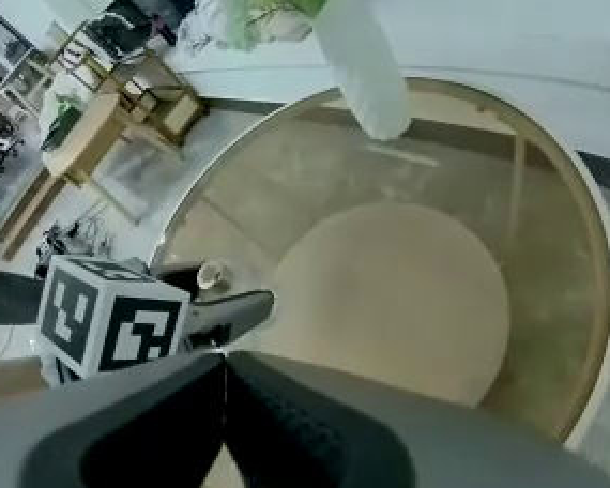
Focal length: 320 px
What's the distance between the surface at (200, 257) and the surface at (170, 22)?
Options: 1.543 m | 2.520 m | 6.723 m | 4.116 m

1.543 m

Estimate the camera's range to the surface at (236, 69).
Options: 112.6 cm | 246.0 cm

112.6 cm

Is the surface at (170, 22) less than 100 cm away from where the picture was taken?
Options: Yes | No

No

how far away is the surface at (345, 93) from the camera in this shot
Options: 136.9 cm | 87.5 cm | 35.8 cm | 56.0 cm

35.8 cm

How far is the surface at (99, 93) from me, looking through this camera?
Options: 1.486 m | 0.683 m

1.486 m

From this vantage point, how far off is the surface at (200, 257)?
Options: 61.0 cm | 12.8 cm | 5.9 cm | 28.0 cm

61.0 cm

